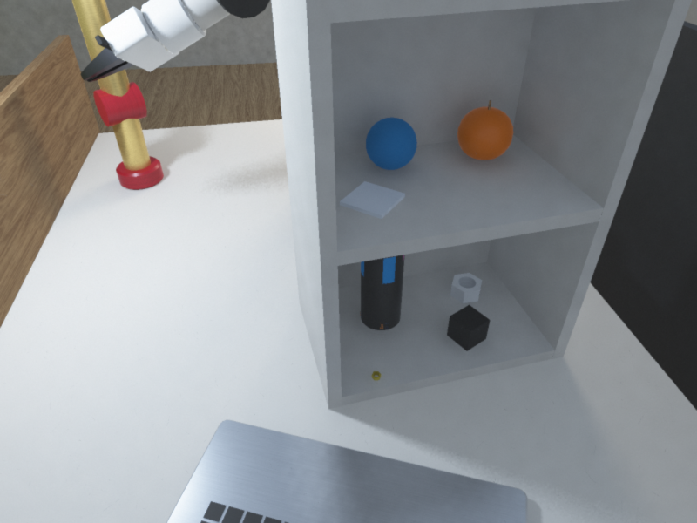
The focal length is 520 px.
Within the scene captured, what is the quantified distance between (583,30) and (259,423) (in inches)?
20.87

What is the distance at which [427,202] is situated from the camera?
1.738 ft

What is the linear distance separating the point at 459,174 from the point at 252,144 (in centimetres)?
69.4

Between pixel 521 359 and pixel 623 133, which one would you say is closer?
pixel 623 133

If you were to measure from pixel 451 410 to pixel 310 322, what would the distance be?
196mm

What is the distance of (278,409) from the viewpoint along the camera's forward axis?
599 millimetres

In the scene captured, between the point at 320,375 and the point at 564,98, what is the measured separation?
41.4 cm

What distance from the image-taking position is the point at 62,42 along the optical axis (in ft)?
3.443

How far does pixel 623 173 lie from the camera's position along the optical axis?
1.629 ft

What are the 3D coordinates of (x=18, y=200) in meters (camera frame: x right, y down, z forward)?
(-0.508, -0.093, 0.799)

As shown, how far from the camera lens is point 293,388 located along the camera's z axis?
62.3 cm

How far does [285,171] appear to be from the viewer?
1056mm

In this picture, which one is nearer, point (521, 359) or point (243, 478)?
point (243, 478)

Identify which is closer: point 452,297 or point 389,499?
point 389,499

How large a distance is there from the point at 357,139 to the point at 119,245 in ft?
1.565

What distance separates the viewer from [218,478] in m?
0.521

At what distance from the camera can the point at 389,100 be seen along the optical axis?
591mm

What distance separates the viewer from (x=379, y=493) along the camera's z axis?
506 millimetres

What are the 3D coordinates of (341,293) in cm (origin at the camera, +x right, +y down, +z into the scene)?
(-1.0, 4.5, 73.4)

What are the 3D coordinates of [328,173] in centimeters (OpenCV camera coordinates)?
(-1.6, -7.1, 41.4)

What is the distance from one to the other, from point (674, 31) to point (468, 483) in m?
0.440

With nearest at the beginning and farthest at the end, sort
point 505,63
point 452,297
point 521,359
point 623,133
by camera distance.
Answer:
1. point 623,133
2. point 505,63
3. point 521,359
4. point 452,297

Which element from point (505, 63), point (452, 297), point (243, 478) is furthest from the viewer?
point (452, 297)
